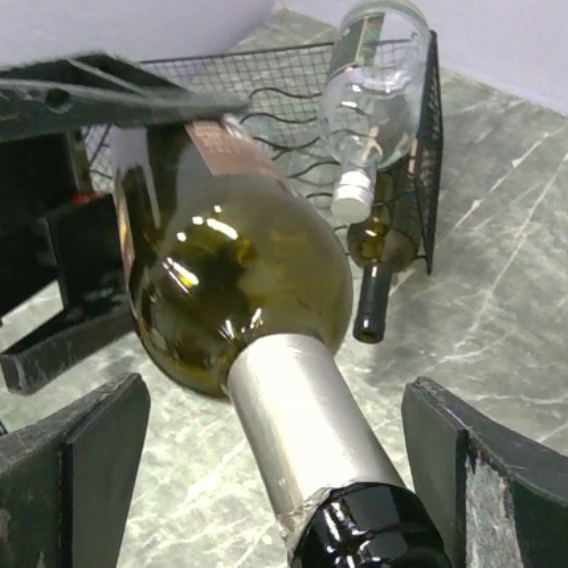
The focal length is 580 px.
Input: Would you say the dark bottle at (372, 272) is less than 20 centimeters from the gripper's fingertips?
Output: No.
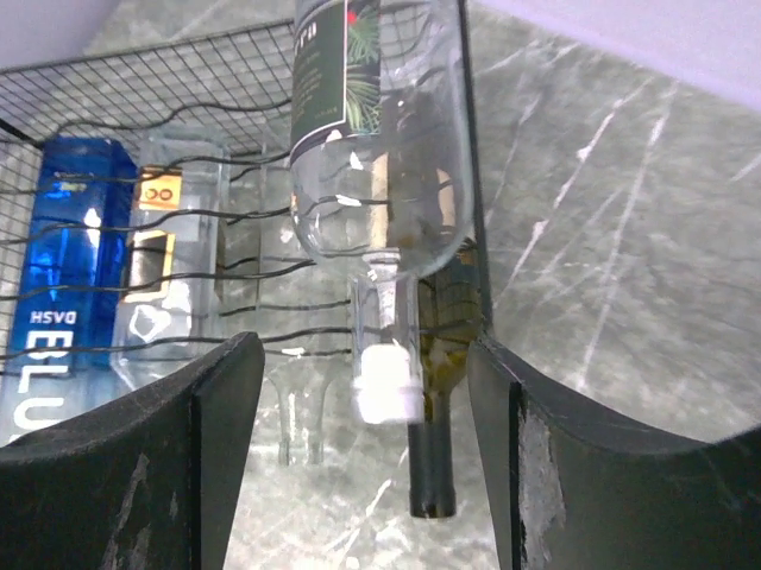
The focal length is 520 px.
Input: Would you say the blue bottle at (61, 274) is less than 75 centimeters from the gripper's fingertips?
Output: Yes.
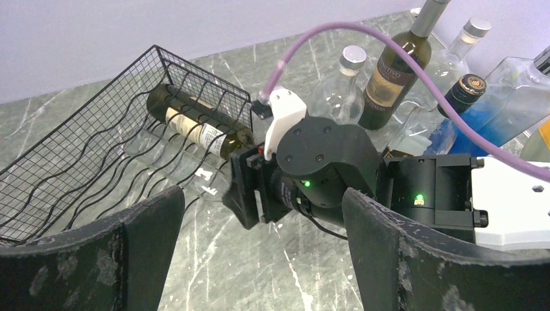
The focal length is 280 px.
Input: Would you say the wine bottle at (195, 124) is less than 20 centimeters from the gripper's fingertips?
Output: No.
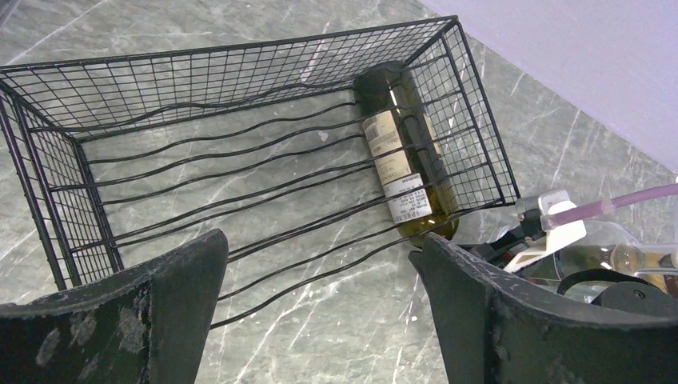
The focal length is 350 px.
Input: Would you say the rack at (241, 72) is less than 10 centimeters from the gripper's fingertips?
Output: No.
